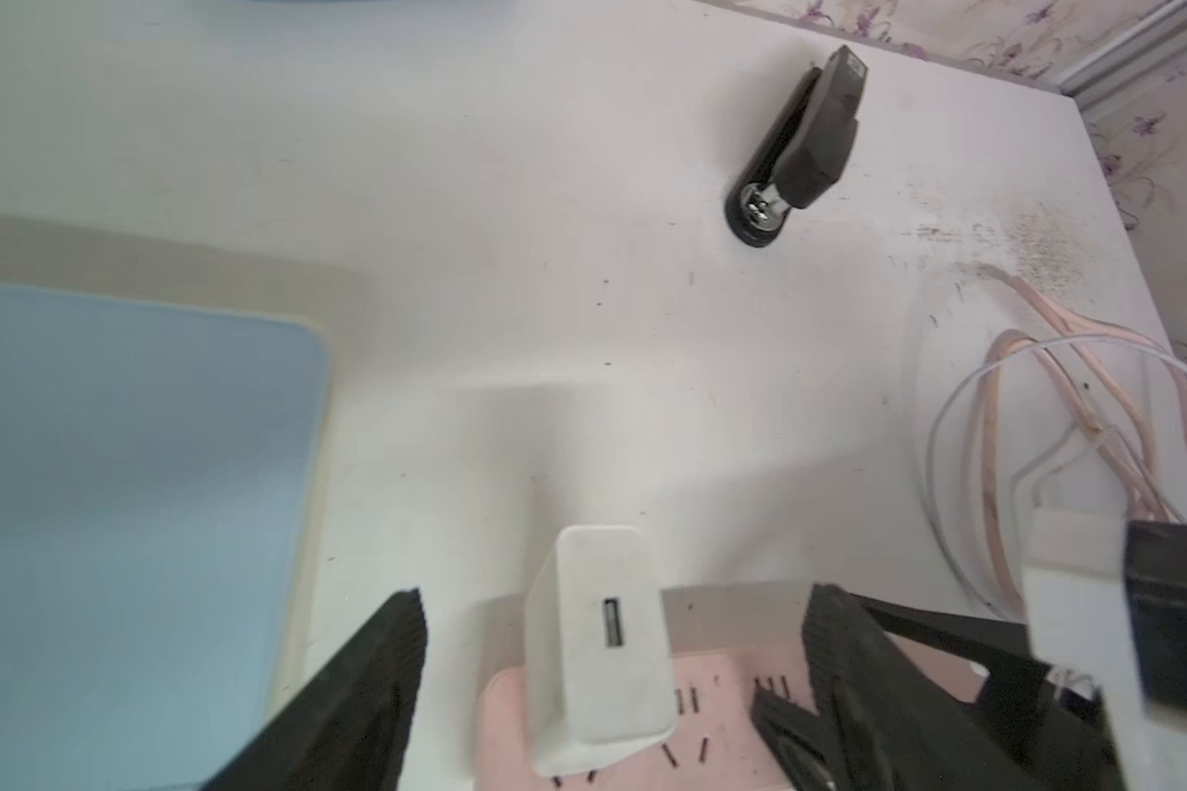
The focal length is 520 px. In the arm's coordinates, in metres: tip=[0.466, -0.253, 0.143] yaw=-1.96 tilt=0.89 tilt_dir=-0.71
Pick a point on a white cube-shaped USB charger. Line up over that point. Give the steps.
White cube-shaped USB charger: at (594, 665)
Where the gripper would land: (541, 584)
Error right in the image ≈ 0.012 m
Error up in the image ≈ -0.018 m
Image right, in the arm's axes = (cos(yaw), sin(yaw)) = (cos(-1.96), sin(-1.96)) = (-0.379, -0.925)
Image up, in the arm's axes = (-sin(yaw), cos(yaw)) = (0.925, -0.379)
Move = error right × image right + error up × image up = 0.012 × (-0.379, -0.925) + (-0.018) × (0.925, -0.379) = (-0.021, -0.004) m
Target = tip + move = (0.466, -0.253) + (-0.021, -0.004) = (0.445, -0.257) m
Distance to move = √((-0.021)² + (-0.004)²) = 0.021 m
Lined up before the move (within 0.02 m)? 0.021 ≥ 0.02, so no
